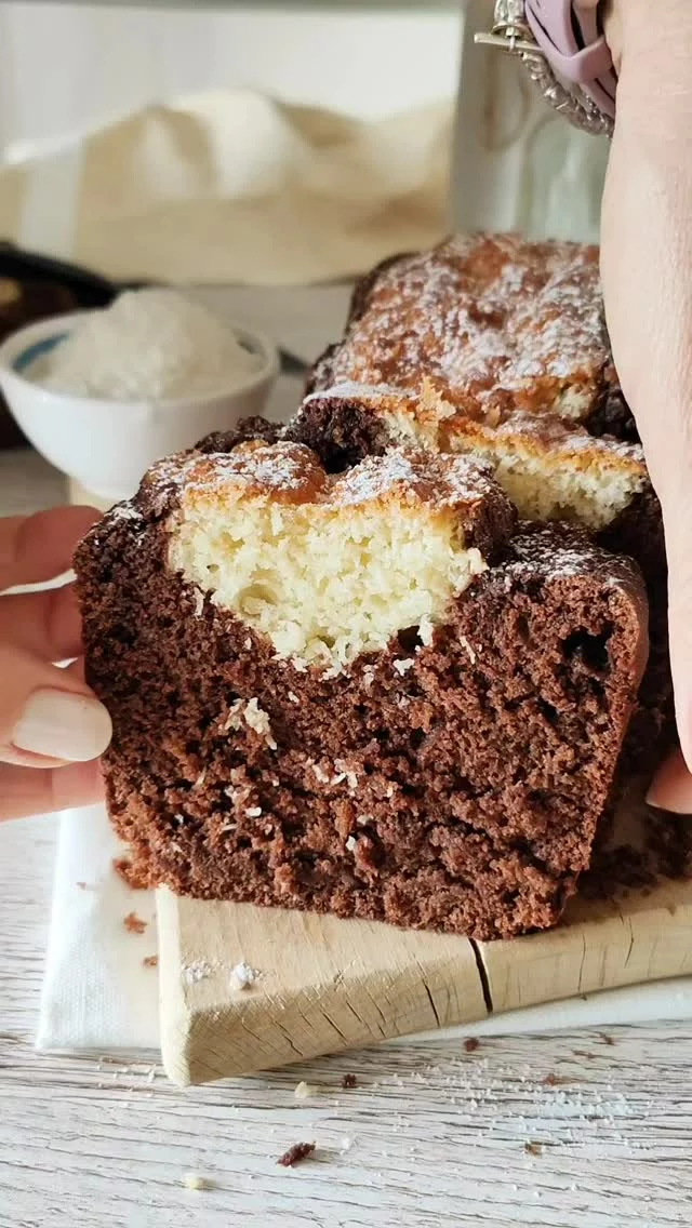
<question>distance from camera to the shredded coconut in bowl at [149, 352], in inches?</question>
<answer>Roughly 20.6 in.</answer>
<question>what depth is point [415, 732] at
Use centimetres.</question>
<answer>Roughly 37.1 cm.</answer>
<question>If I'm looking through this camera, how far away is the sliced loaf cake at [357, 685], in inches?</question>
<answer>Roughly 14.4 in.</answer>
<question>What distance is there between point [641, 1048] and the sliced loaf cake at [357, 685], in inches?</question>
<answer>Roughly 3.8 in.</answer>
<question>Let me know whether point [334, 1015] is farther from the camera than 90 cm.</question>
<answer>Nope.</answer>
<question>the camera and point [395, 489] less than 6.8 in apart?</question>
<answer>Nope.</answer>
